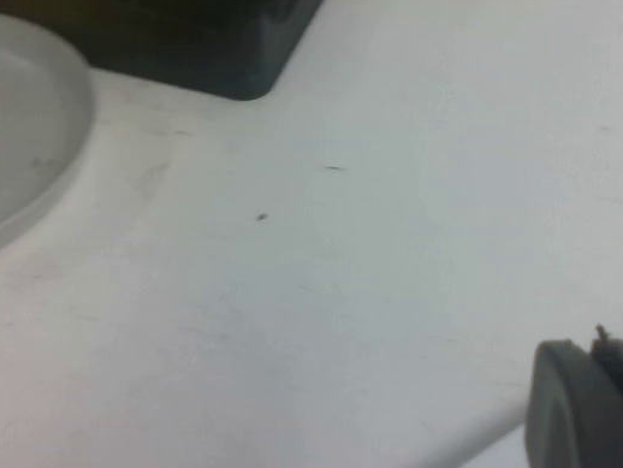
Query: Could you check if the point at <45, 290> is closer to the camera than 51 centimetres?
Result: yes
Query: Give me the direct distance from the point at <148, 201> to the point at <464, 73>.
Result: 19 centimetres
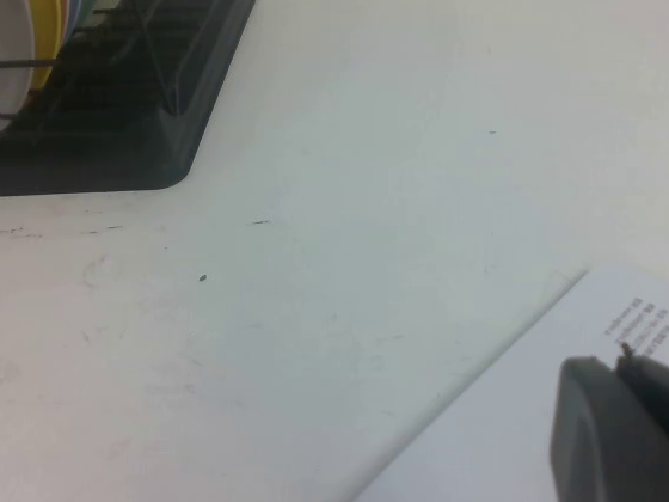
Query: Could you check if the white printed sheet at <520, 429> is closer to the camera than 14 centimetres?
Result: no
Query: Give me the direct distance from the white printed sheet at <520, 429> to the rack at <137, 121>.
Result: 25 centimetres
